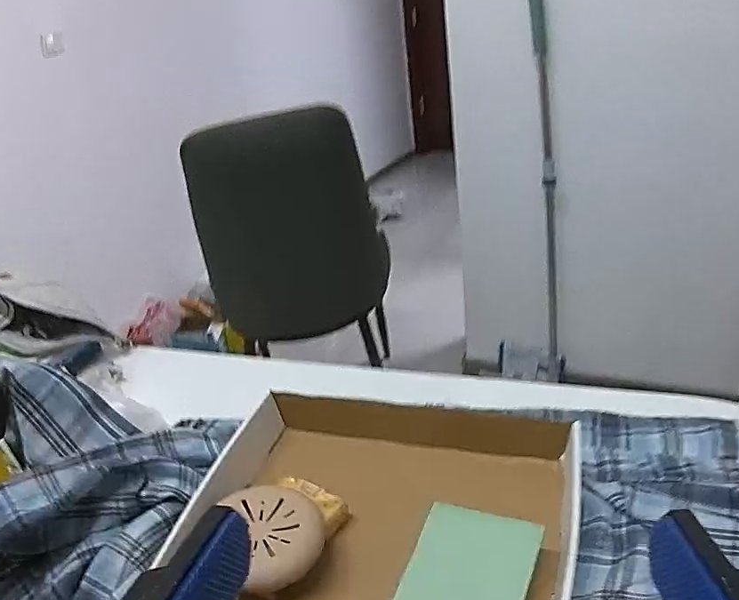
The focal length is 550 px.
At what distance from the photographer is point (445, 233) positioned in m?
2.91

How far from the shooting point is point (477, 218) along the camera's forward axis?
1446 mm

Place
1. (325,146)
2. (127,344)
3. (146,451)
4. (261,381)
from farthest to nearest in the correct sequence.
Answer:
1. (325,146)
2. (127,344)
3. (261,381)
4. (146,451)

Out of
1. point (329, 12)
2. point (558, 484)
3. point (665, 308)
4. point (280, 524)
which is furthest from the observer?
point (329, 12)

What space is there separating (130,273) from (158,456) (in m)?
1.84

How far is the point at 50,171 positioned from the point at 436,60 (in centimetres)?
304.8

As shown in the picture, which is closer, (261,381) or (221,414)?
(221,414)

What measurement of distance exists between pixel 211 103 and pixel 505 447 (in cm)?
232.0

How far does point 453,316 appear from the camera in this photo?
2.16 meters

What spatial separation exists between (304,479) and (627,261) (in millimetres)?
1176

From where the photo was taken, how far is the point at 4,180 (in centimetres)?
145.9

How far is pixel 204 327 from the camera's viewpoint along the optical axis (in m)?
2.03

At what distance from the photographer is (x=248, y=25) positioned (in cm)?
241.1

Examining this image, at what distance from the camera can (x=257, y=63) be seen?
2.54 meters

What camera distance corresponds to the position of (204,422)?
1.561ft

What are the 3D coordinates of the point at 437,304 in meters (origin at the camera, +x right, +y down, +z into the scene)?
(0.283, 0.018, 2.258)

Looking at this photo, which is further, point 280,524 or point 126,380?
point 126,380

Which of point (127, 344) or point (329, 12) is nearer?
point (127, 344)

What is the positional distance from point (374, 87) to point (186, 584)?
385.9cm

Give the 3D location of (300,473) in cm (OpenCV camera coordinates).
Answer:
(-5.5, 13.1, 40.3)

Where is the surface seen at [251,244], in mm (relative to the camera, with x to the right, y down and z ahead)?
(-255, -121, 1158)

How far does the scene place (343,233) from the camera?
1.20 metres

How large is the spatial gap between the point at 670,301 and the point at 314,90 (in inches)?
94.36
